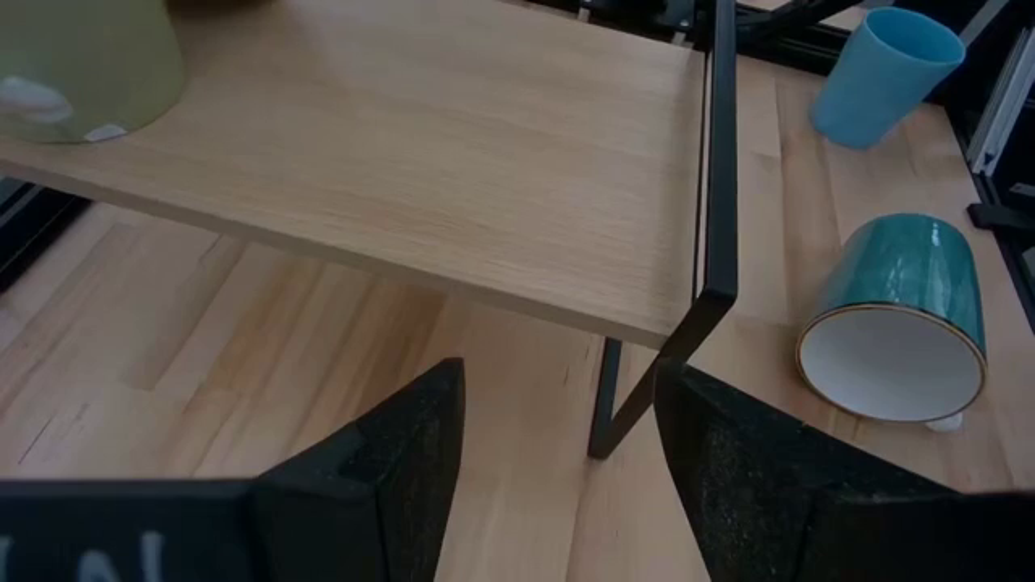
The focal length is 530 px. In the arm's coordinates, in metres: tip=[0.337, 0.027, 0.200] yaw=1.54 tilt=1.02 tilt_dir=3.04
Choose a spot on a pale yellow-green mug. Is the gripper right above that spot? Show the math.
Pale yellow-green mug: pixel (91, 63)
Going straight down, the gripper lands at: (493, 576)
Offset right in the image ≈ -0.165 m
Offset up in the image ≈ 0.129 m
Image right, in the arm's axes = (cos(yaw), sin(yaw)) = (cos(1.54), sin(1.54)) = (0.031, 1.000)
Image up, in the arm's axes = (-sin(yaw), cos(yaw)) = (-1.000, 0.031)
Move = offset right × image right + offset up × image up = -0.165 × (0.031, 1.000) + 0.129 × (-1.000, 0.031) = (-0.134, -0.161) m
Goal = tip + move = (0.337, 0.027) + (-0.134, -0.161) = (0.203, -0.134) m
Distance to move = √((-0.134)² + (-0.161)²) = 0.209 m
Lined up (within 0.02 m)? 0.209 ≥ 0.02, so no
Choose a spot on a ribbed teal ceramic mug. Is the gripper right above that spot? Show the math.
Ribbed teal ceramic mug: pixel (893, 337)
Going straight down, the gripper lands at: (493, 576)
Offset right in the image ≈ 0.227 m
Offset up in the image ≈ 0.118 m
Image right, in the arm's axes = (cos(yaw), sin(yaw)) = (cos(1.54), sin(1.54)) = (0.031, 1.000)
Image up, in the arm's axes = (-sin(yaw), cos(yaw)) = (-1.000, 0.031)
Move = offset right × image right + offset up × image up = 0.227 × (0.031, 1.000) + 0.118 × (-1.000, 0.031) = (-0.111, 0.231) m
Goal = tip + move = (0.337, 0.027) + (-0.111, 0.231) = (0.226, 0.258) m
Distance to move = √((-0.111)² + 0.231²) = 0.256 m
Lined up (within 0.02 m)? 0.256 ≥ 0.02, so no
